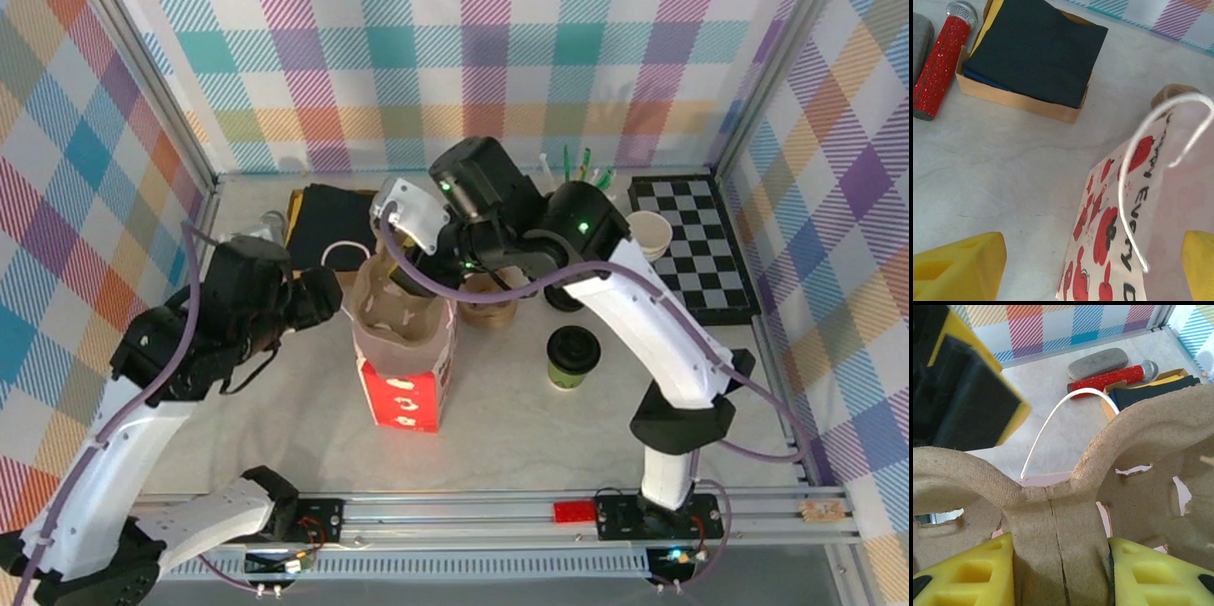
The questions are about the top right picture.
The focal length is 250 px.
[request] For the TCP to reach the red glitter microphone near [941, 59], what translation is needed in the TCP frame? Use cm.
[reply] left: 24.2; up: 3.2; forward: 35.1
